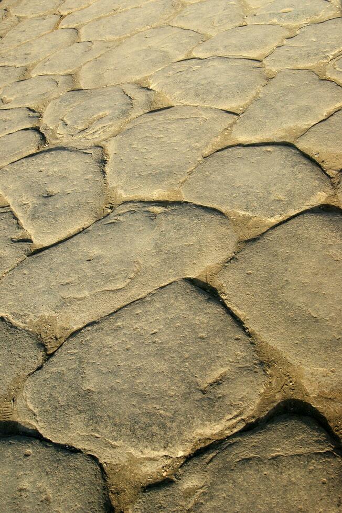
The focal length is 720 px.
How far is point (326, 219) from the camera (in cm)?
233.7
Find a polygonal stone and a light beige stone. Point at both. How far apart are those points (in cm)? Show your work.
Polygonal stone: pixel (148, 378), depth ≈ 209.5 cm
Light beige stone: pixel (160, 152), depth ≈ 280.2 cm
Difference in the image plane ≈ 76.2 cm
Depth difference = 280.2 - 209.5 = 70.7 cm
Distance = √(difference in the image plane² + depth difference²) = √(76.2² + 70.7²) = 103.9 cm
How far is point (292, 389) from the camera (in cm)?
203.0
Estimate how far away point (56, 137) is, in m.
3.096
